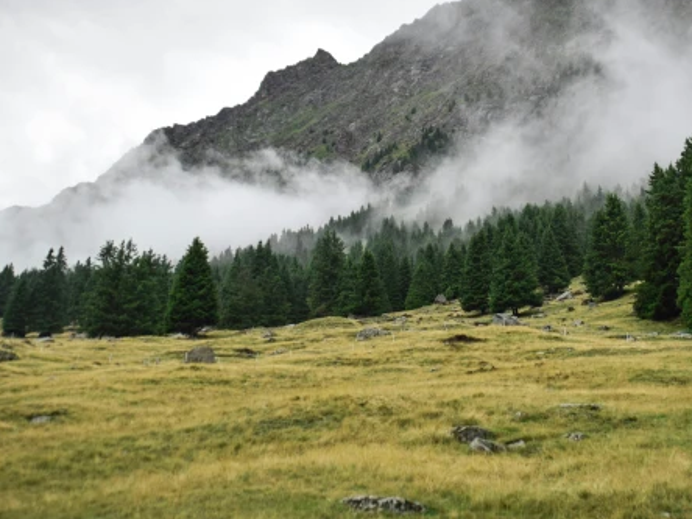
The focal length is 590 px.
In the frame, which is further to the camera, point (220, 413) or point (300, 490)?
point (220, 413)

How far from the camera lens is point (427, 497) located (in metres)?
18.5

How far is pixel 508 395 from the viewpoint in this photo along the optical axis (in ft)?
108

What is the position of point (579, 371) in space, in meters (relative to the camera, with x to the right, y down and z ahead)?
(15.73, 7.55, 38.15)

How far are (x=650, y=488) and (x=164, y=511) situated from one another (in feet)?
46.6

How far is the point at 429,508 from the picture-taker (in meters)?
17.5

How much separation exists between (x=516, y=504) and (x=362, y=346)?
4244 cm

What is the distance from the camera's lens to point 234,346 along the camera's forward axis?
68.8 metres

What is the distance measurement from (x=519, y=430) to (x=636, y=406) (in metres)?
6.63

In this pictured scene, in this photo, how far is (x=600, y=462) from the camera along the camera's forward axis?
65.9 ft

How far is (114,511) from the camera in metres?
19.7

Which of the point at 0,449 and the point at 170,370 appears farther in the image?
the point at 170,370

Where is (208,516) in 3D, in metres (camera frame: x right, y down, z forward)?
(-3.65, 7.10, 18.03)

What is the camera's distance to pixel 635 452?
20.6 metres

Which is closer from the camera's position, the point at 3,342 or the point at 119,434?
the point at 119,434

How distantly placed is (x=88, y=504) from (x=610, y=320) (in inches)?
2489

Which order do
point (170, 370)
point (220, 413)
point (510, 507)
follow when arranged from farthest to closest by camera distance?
point (170, 370), point (220, 413), point (510, 507)

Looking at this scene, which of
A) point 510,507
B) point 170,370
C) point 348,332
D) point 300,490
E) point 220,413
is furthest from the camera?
point 348,332

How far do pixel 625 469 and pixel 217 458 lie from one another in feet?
52.2

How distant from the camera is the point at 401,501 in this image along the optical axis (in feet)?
58.1

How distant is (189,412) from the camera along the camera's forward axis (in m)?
34.6

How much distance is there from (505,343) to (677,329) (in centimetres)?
2176

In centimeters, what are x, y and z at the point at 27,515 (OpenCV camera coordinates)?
(-932, 757, 2034)
